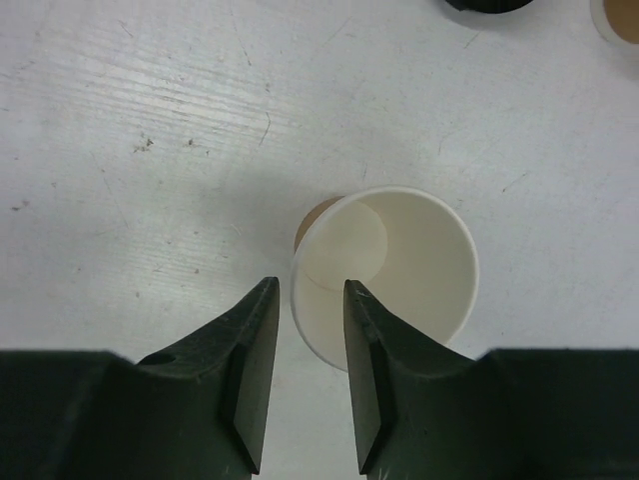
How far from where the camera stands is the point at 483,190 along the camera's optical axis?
272 mm

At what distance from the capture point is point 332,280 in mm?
263

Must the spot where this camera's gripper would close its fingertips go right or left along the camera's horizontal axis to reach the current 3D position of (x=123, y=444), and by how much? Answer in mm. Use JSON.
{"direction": "left", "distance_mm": 16}

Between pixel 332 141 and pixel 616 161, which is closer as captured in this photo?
pixel 332 141

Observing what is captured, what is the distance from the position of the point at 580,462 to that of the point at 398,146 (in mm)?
243

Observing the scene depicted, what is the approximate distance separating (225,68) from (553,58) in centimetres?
21.7

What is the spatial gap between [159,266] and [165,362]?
0.621 feet

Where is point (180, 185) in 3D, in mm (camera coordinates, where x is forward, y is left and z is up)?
(239, 83, 32)

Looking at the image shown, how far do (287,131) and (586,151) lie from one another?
0.215 m

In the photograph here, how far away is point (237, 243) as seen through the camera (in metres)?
0.251

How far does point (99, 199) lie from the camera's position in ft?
0.763

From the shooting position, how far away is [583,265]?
298 millimetres

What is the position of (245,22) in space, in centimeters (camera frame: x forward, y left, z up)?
(22.7, 4.2, 12.5)

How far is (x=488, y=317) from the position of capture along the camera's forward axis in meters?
0.293

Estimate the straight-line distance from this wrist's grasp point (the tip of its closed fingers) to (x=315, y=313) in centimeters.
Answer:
4.9

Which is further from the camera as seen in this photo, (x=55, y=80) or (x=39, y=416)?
(x=55, y=80)

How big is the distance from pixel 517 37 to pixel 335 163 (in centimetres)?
14.6

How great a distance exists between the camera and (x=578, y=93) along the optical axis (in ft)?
0.885

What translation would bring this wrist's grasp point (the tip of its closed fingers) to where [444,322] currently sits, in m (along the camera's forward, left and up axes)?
(0.040, -0.064, -0.022)

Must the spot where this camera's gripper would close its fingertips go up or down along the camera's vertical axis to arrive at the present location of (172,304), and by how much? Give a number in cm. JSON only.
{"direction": "down", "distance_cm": 2.4}

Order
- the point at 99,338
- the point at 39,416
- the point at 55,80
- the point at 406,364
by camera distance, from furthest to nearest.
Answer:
the point at 99,338 → the point at 55,80 → the point at 406,364 → the point at 39,416

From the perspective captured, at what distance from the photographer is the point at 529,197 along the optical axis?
0.279 m

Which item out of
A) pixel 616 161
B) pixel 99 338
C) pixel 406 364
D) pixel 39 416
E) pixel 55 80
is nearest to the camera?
pixel 39 416

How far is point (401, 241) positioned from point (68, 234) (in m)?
0.200

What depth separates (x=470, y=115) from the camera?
0.853 feet

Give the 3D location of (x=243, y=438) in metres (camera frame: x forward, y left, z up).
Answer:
(0.079, 0.015, -0.040)

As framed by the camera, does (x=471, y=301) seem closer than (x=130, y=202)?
Yes
